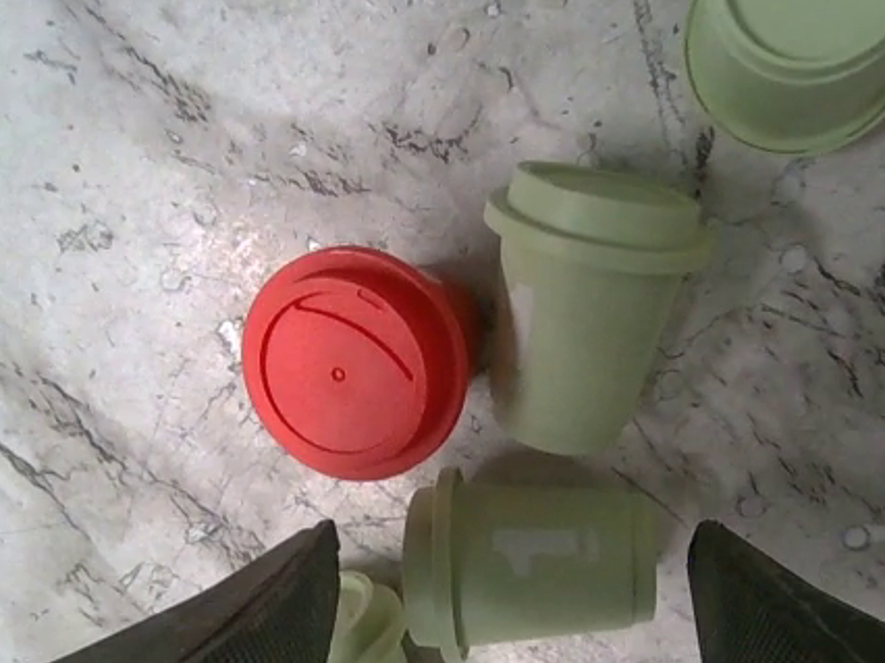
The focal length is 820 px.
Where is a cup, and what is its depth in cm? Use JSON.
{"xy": [505, 562], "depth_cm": 14.0}
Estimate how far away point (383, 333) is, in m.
0.120
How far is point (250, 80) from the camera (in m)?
0.155
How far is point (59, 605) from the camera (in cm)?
20.4
